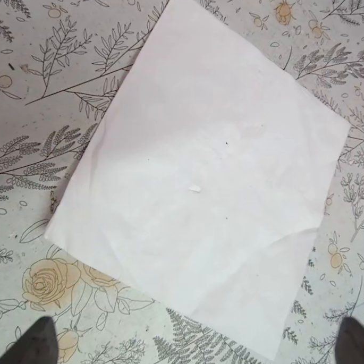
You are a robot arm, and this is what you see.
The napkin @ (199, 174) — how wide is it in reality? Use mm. 197 mm or so.
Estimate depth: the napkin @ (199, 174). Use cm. Roughly 27.1 cm from the viewpoint.
